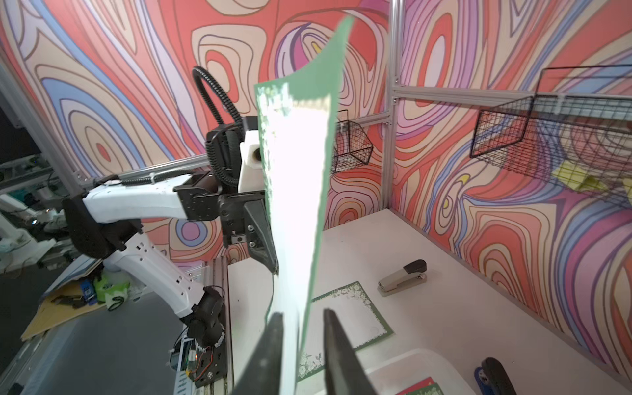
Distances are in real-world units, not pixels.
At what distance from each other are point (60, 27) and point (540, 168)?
110.2 centimetres

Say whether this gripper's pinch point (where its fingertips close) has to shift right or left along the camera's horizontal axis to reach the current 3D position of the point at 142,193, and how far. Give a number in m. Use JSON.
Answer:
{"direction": "left", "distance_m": 0.259}

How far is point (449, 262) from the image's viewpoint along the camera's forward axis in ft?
2.319

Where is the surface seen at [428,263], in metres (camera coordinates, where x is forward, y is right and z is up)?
(0.713, 0.399, -0.199)

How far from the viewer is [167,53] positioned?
0.568 metres

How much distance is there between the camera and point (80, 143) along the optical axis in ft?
1.910

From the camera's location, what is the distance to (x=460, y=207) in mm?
698

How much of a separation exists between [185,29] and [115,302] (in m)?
0.793

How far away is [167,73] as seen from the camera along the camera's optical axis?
58.5 centimetres

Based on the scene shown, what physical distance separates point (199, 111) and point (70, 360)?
0.708 m

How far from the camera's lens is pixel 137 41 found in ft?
1.771

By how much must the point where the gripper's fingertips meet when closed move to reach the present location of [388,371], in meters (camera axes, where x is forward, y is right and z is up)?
(0.356, 0.170, -0.281)

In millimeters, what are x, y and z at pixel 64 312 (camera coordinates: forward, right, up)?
(701, -767, -343)

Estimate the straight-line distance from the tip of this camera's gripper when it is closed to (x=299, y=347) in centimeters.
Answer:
1.3

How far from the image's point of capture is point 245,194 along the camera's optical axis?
270 millimetres

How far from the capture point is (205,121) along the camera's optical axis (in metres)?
0.660

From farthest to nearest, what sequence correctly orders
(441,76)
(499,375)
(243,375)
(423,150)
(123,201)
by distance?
(423,150), (441,76), (499,375), (123,201), (243,375)

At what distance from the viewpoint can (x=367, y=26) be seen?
2.311 ft

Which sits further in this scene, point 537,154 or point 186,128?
point 186,128

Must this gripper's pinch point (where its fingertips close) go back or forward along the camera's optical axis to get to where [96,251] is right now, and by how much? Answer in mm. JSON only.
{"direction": "forward", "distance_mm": 300}

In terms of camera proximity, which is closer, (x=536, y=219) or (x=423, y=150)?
(x=536, y=219)

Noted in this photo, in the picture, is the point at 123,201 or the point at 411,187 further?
the point at 411,187

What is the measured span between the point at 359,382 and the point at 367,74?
2.826ft

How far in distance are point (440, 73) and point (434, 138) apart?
6.98 inches

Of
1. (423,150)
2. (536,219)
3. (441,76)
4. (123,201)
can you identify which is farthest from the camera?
(423,150)

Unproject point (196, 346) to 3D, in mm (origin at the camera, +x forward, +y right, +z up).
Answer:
(564, -278, -356)

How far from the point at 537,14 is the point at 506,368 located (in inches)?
26.27
